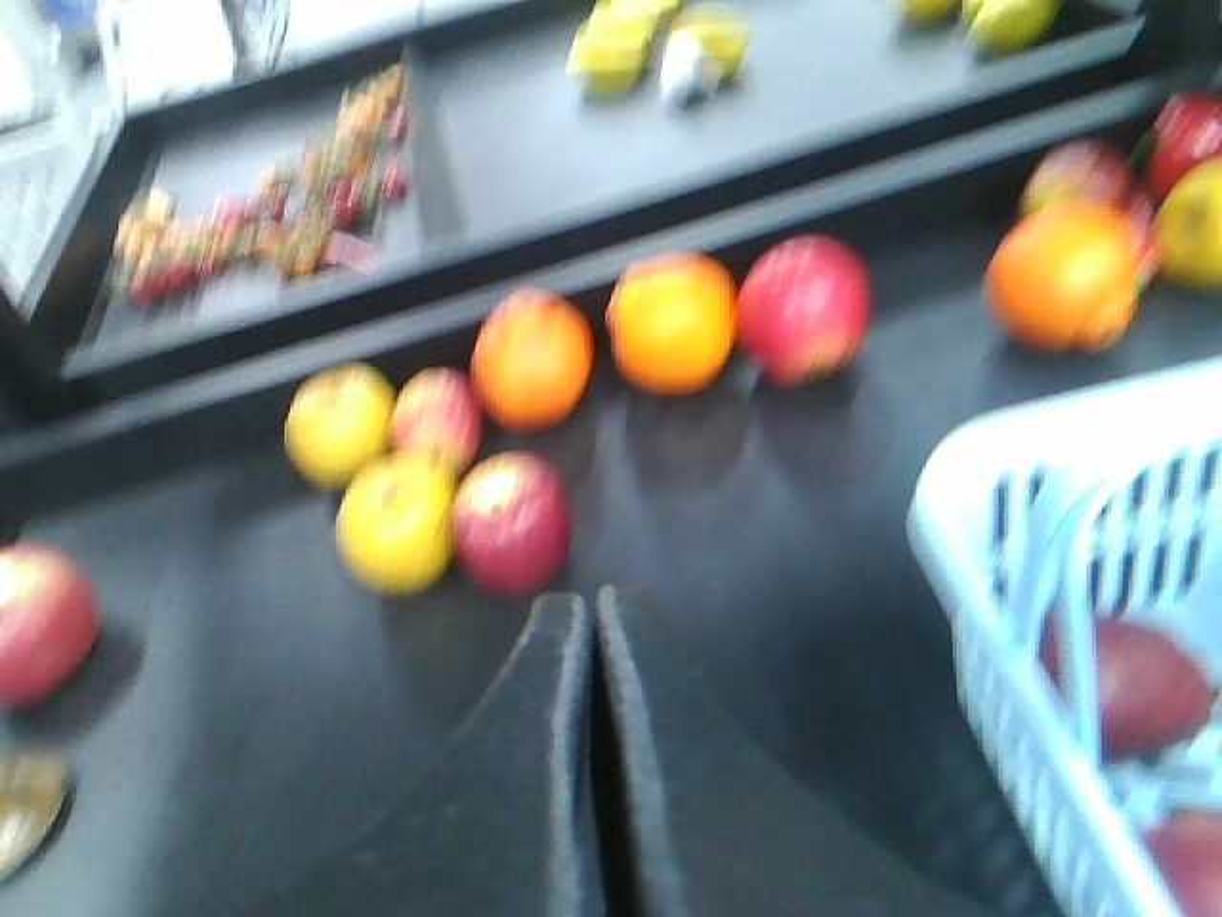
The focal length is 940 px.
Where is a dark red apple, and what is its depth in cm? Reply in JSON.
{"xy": [804, 297], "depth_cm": 66.2}
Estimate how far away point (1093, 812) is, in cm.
30.2
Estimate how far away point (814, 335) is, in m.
0.665
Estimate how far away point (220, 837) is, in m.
0.527
